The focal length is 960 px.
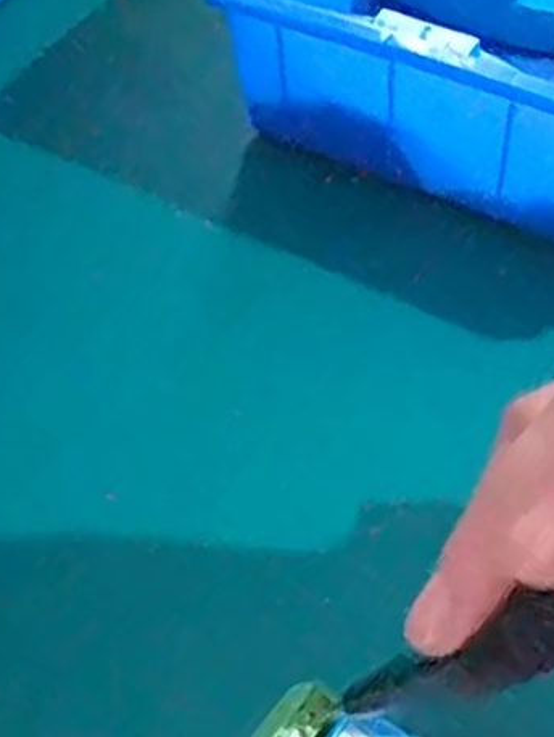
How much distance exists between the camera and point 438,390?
455mm

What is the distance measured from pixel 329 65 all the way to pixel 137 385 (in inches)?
7.10

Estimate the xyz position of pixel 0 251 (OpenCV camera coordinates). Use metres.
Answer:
(-0.129, -0.056, 0.466)

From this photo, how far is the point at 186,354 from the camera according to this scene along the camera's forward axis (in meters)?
0.476

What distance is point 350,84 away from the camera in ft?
1.302

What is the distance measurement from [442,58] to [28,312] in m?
0.231

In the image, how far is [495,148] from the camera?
37.8cm

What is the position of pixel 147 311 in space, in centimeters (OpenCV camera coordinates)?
(-6.2, -2.8, 47.5)

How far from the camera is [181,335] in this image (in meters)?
0.473

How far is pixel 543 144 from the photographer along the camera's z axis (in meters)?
0.361

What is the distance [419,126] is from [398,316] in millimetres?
98

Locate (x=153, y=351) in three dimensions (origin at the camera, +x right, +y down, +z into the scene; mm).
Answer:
(-59, -9, 475)

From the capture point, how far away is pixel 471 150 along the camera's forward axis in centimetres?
38.7

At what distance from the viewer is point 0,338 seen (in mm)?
469

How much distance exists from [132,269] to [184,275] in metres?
0.025

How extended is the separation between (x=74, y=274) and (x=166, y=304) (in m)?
0.046

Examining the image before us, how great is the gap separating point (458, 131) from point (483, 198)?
37 millimetres

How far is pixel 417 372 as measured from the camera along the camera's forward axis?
459 millimetres
